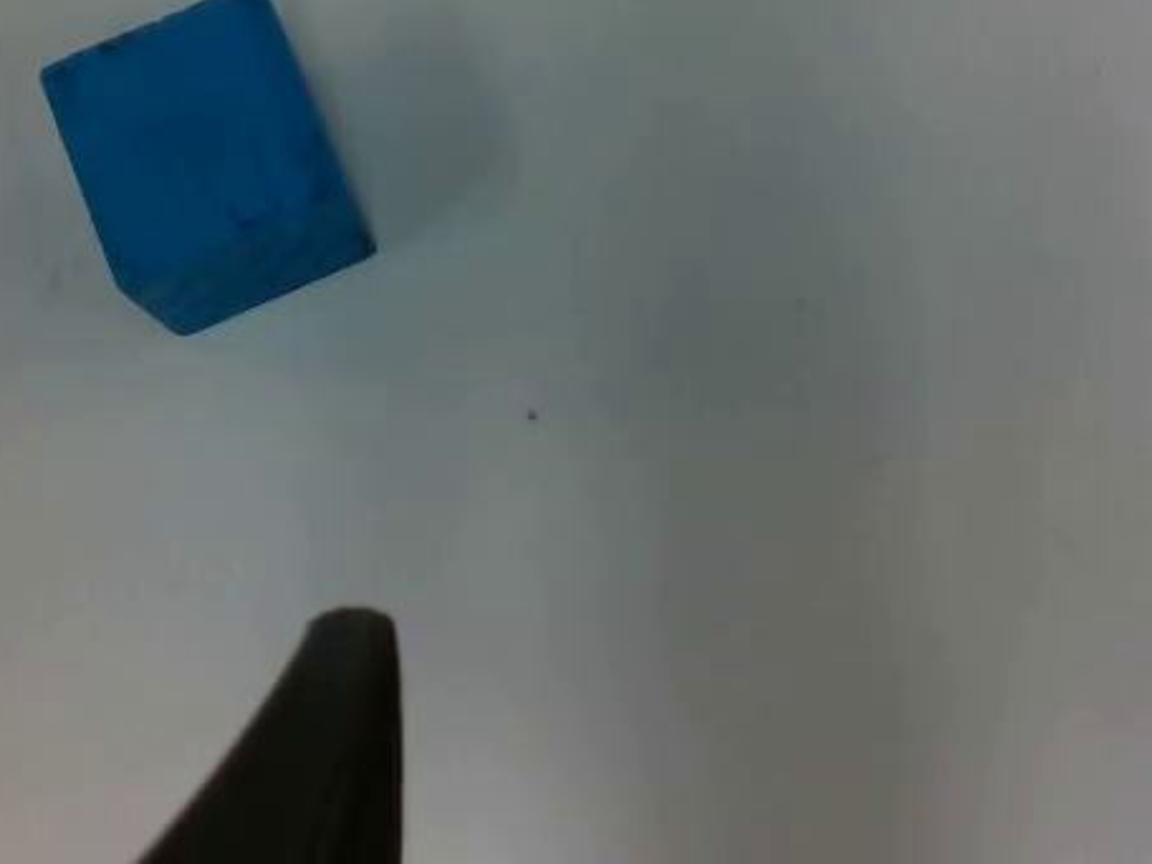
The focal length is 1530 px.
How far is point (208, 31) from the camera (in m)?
0.310
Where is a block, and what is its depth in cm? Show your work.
Location: (203, 157)
Opposite edges: (145, 25), (264, 305)
Span in the image = sqrt((264 - 145)^2 + (305 - 25)^2) = 304 px
Physical span ≈ 6.6 cm
Distance from the camera = focal length * physical span / span in the image = 1530 * 6.6 / 304 = 33.2 cm
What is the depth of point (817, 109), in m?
0.348
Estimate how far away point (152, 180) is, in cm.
30.3
